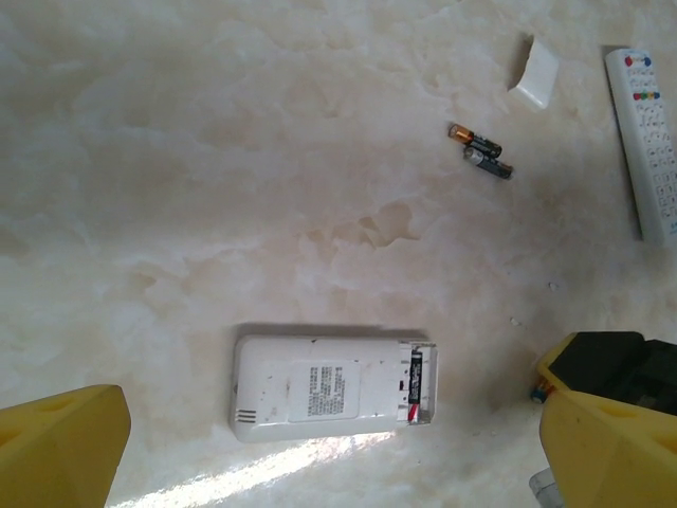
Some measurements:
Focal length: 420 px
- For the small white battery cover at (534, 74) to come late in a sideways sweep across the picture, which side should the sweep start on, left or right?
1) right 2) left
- 2
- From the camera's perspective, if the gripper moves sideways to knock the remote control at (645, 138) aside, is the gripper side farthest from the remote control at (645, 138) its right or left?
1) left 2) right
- 1
